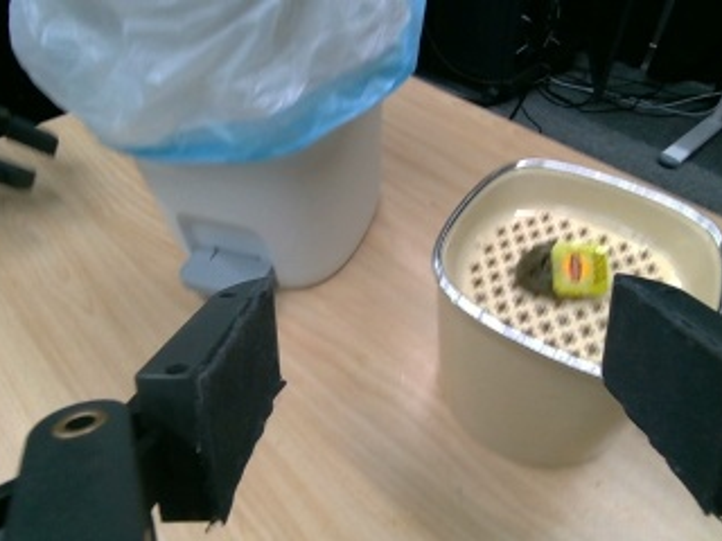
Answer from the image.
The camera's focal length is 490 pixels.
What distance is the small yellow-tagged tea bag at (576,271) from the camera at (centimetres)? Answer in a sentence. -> The distance from the camera to the small yellow-tagged tea bag at (576,271) is 25.9cm.
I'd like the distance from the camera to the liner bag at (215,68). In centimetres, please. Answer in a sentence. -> Judging by eye, the liner bag at (215,68) is 24.8cm from the camera.
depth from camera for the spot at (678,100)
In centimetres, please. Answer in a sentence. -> The distance from the camera to the spot at (678,100) is 184.3cm.
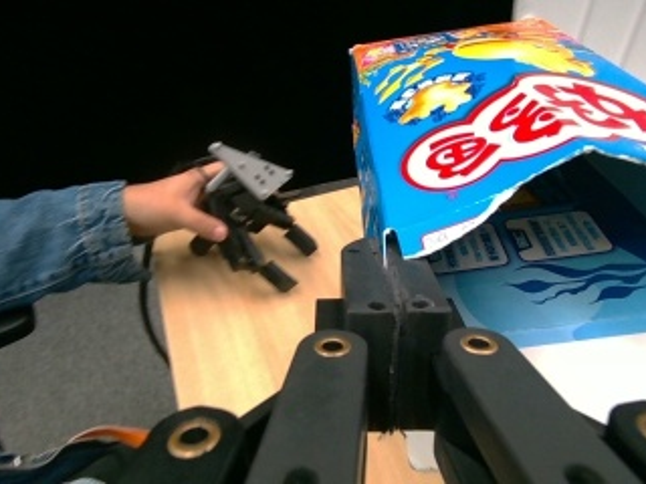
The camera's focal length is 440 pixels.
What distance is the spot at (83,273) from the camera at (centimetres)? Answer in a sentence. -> The distance from the camera to the spot at (83,273) is 44.9cm.
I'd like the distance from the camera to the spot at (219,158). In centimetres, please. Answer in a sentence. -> Judging by eye, the spot at (219,158) is 43.1cm from the camera.
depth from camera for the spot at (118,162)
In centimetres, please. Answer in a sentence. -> The distance from the camera to the spot at (118,162) is 135.6cm.
